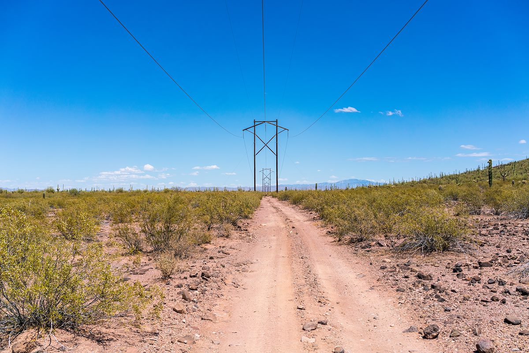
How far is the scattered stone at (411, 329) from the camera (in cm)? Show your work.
Endpoints: (402, 331), (418, 331)
Physical span ≈ 30.0 cm
Span in pixels = 418 − 402 = 16 px
Focal length ≈ 320 px
Depth = focal length × physical span ÷ span in pixels = 320 × 30.0 ÷ 16 = 600.0 cm
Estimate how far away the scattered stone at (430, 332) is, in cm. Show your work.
Endpoints: (422, 331), (439, 331)
Physical span ≈ 30.6 cm
Span in pixels = 439 − 422 = 17 px
Depth = focal length × physical span ÷ span in pixels = 320 × 30.6 ÷ 17 = 576.0 cm
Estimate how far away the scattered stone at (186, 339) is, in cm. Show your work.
Endpoints: (177, 339), (195, 341)
Physical span ≈ 32.2 cm
Span in pixels = √((195 − 177)² + (341 − 339)²) = 18 px
Depth = focal length × physical span ÷ span in pixels = 320 × 32.2 ÷ 18 = 572.4 cm
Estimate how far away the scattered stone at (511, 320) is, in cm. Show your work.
Endpoints: (504, 318), (521, 322)
Physical span ≈ 32.1 cm
Span in pixels = √((521 − 504)² + (322 − 318)²) = 17 px
Depth = focal length × physical span ÷ span in pixels = 320 × 32.1 ÷ 17 = 604.2 cm
